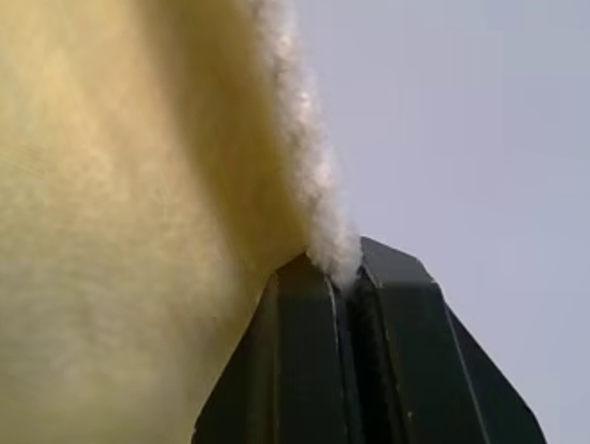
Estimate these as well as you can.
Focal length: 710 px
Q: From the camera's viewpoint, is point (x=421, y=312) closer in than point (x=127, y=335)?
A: Yes
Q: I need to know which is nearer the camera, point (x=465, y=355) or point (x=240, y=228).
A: Point (x=465, y=355)
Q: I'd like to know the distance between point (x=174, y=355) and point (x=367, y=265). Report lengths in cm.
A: Around 3.3 cm
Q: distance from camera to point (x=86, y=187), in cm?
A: Around 9.1 cm
